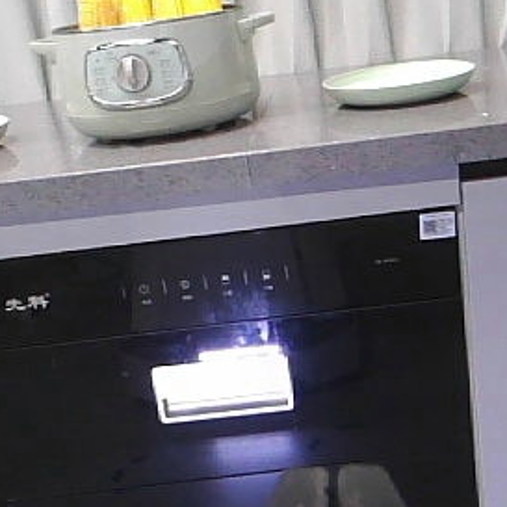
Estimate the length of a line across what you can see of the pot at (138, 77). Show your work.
True span ≈ 23.7 cm
Endpoints: (60, 87), (255, 63)
Span in the image = sqrt((255 - 60)^2 + (87 - 63)^2) = 196 px
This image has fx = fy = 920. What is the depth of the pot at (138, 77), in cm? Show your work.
Distance from the camera = focal length * true span / span in the image = 920 * 23.7 / 196 = 111.2 cm
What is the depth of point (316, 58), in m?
1.59
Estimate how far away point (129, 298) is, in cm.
106.7
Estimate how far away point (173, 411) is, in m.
1.12
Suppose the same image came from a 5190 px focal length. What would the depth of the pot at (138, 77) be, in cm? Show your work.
Distance from the camera = focal length * true span / span in the image = 5190 * 23.7 / 196 = 627.6 cm
